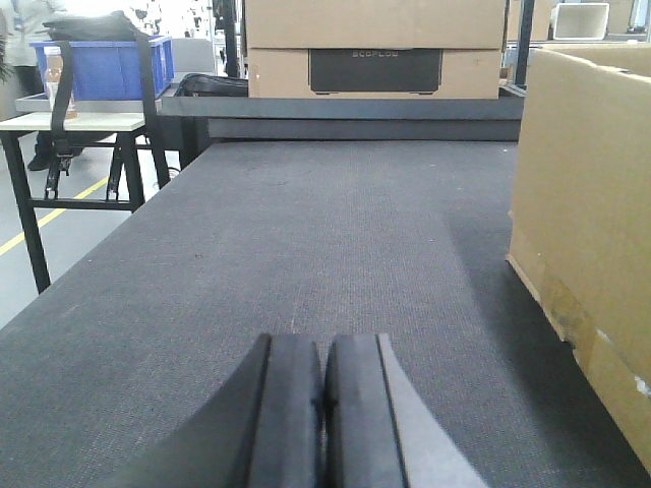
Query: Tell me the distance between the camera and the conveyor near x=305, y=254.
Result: Around 0.534 metres
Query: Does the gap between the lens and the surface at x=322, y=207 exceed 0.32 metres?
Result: Yes
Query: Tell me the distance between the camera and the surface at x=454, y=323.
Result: Around 0.408 metres
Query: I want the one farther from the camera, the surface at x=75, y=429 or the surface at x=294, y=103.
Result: The surface at x=294, y=103
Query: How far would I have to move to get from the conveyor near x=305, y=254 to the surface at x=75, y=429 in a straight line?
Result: Around 0.279 metres
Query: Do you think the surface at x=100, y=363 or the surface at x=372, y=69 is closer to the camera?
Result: The surface at x=100, y=363
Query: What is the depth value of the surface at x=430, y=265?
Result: Around 0.507 metres
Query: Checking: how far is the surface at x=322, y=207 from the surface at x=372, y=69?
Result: Around 0.461 metres
